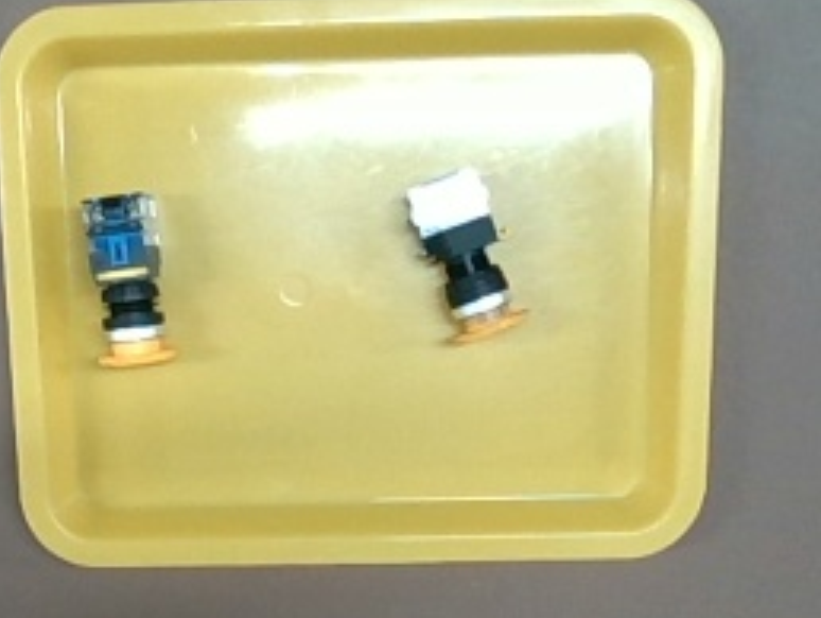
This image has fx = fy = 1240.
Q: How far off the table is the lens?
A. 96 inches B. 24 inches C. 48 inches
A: B. 24 inches
